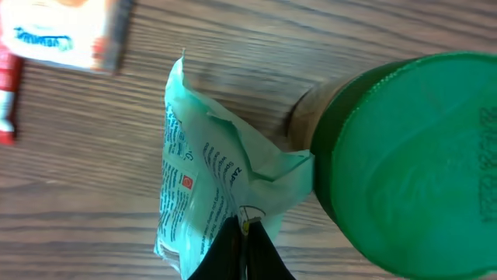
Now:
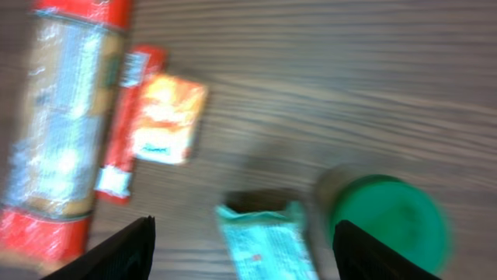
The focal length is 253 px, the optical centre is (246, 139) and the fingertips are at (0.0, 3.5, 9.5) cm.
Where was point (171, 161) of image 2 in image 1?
[77, 63]
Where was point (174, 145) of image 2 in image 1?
[76, 31]
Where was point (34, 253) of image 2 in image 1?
out of view
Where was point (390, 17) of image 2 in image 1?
out of view
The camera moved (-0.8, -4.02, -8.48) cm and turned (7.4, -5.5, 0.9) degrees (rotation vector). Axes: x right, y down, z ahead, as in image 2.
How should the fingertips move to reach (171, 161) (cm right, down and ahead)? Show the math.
Match in image 1: (77, 63)
Lens distortion: small
Corrected for the turn = (77, 63) rotated by (-7.4, 5.5, -0.9) degrees = (113, 103)
Shift in x = 113 − 171 = -58 px
Pixels from centre = 113 − 246 = -133 px
Depth = (focal length × move right − pixels from centre × move ahead) / shift = (253 × (-0.8) − (-133) × (-8.48)) / (-58) = (-202.4 − 1127.84) / (-58) = -1330.24 / (-58) = 22.9 cm
Right of the camera = (x − centre x) × depth / focal length = (171 − 246) × 22.9 / 253 = -6.8 cm
Down from the camera = (y − centre y) × depth / focal length = (161 − 139) × 22.9 / 253 = 2.0 cm
From the fingertips = (right, down, depth) − fingertips = (-6.8, 2.0, 22.9) − (0.0, 3.5, 9.5) = (-6.8, -1.5, 13.4) cm
Between the fingers? no
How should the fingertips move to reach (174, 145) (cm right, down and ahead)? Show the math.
Match in image 1: (76, 31)
Lens distortion: small
Corrected for the turn = (76, 31) rotated by (-7.4, 5.5, -0.9) degrees = (114, 75)
Shift in y = 75 − 145 = -70 px
Pixels from centre = 75 − 139 = -64 px
Depth = (focal length × move down − pixels from centre × move ahead) / shift = (253 × (-4.02) − (-64) × (-8.48)) / (-70) = (-1017.06 − 542.72) / (-70) = -1559.78 / (-70) = 22.3 cm
Right of the camera = (x − centre x) × depth / focal length = (174 − 246) × 22.3 / 253 = -6.3 cm
Down from the camera = (y − centre y) × depth / focal length = (145 − 139) × 22.3 / 253 = 0.5 cm
From the fingertips = (right, down, depth) − fingertips = (-6.3, 0.5, 22.3) − (0.0, 3.5, 9.5) = (-6.3, -3.0, 12.8) cm
Between the fingers? no
